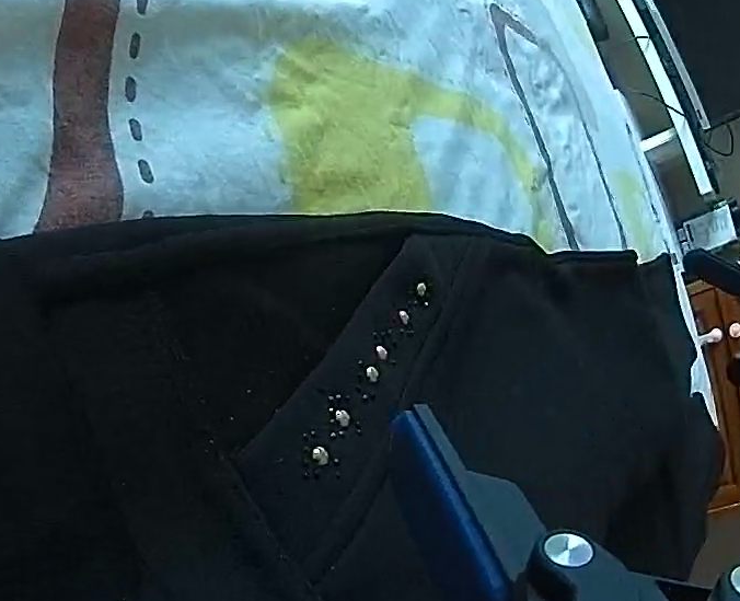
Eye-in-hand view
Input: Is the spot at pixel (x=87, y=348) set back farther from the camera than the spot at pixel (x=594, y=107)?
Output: No.
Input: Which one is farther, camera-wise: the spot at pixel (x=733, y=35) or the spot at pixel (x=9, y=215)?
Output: The spot at pixel (x=733, y=35).
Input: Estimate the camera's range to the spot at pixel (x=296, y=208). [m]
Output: 0.177 m.
